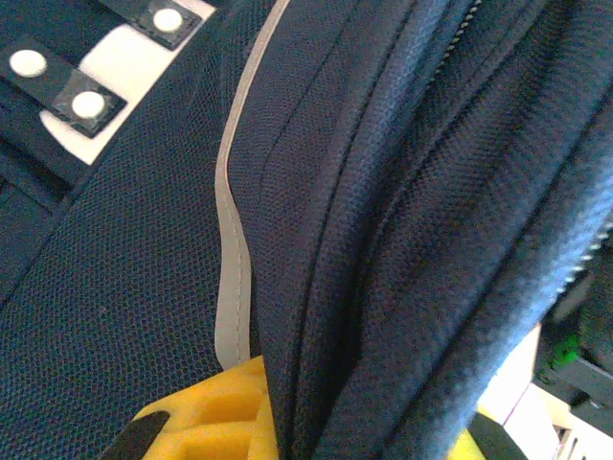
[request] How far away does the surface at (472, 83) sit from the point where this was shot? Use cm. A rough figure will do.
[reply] 6
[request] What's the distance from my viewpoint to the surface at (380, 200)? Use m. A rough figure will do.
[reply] 0.07
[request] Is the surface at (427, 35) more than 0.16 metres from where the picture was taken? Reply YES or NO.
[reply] NO
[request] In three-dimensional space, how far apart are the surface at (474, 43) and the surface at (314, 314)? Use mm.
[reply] 54
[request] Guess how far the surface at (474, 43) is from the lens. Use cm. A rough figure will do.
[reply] 6
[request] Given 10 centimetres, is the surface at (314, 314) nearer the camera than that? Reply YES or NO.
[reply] YES
